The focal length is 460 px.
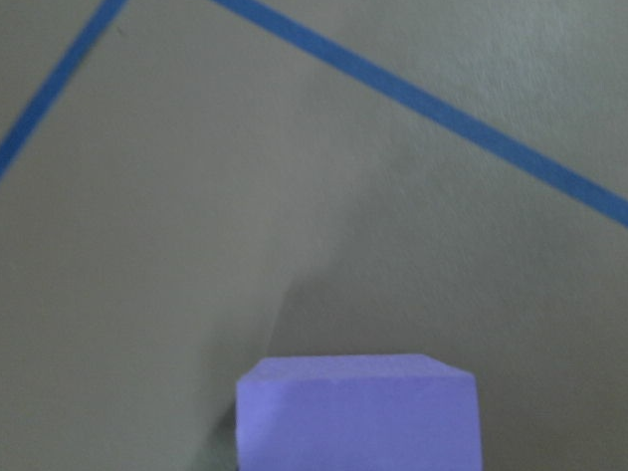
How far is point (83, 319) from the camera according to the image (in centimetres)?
18.9

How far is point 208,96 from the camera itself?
0.669 feet

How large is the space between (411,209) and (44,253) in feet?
0.514

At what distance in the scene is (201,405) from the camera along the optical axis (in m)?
0.182

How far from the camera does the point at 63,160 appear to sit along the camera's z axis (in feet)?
0.660

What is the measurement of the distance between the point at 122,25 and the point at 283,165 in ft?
0.333

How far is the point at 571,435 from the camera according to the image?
0.176 metres

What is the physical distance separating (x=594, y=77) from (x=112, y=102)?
213mm

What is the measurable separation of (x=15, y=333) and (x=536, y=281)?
0.215m

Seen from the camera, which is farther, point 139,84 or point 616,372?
point 139,84

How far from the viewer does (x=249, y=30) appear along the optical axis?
209 millimetres

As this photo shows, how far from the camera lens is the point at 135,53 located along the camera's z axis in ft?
0.684

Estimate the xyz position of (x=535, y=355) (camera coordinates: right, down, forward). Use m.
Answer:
(0.088, 0.048, 0.182)

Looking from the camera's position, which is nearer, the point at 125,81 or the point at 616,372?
the point at 616,372

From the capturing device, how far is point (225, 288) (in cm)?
19.0

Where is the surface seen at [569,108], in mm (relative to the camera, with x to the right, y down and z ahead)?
(111, -55, 198)

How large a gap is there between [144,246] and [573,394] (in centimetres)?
18.2

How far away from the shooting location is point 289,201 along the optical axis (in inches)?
7.67

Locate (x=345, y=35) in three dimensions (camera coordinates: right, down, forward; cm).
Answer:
(1.4, -9.0, 20.7)

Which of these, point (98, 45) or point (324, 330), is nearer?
point (324, 330)

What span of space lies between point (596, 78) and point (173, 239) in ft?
0.643
